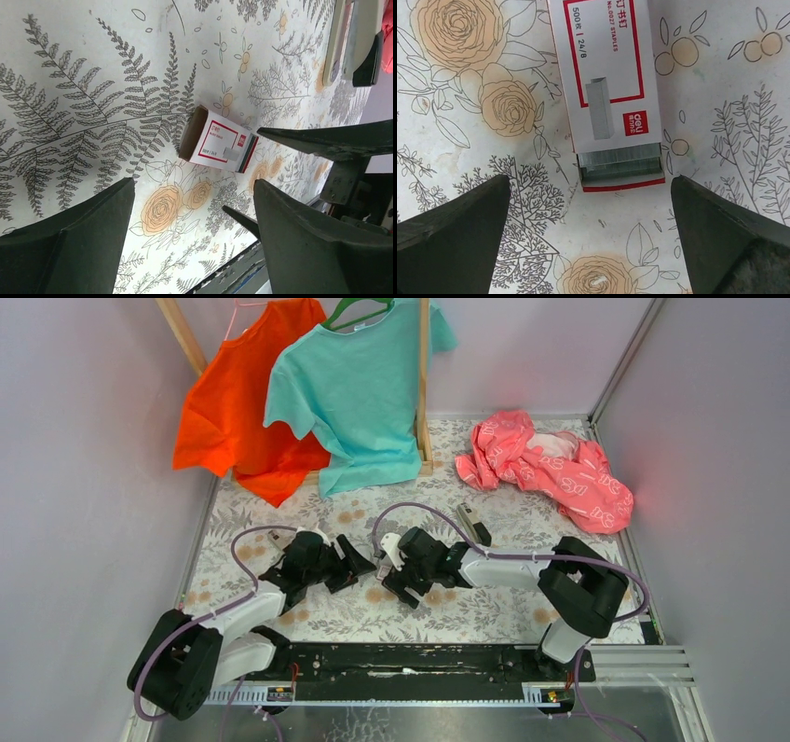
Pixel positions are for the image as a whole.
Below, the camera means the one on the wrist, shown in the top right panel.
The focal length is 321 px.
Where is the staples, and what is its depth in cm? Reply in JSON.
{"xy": [604, 73], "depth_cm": 13.0}
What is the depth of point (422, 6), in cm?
13.6
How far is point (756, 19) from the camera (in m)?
0.13
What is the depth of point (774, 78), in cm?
13.9
